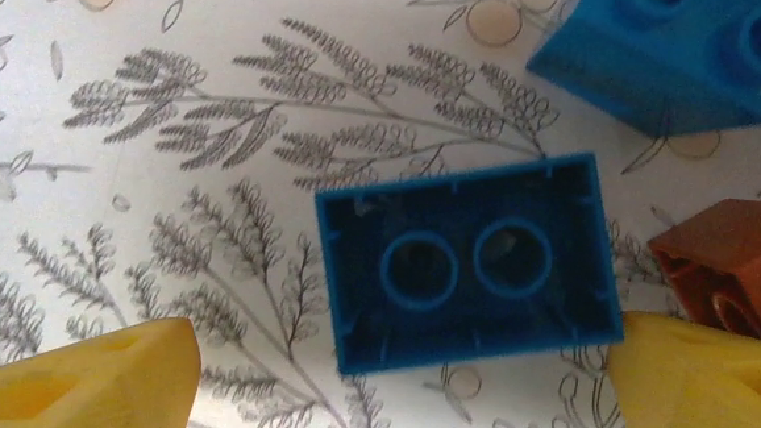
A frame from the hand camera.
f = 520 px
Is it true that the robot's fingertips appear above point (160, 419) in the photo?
Yes
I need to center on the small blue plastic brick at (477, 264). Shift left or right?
Right
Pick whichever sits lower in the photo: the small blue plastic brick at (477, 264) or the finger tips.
The finger tips
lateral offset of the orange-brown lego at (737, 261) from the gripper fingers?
5.2 centimeters right
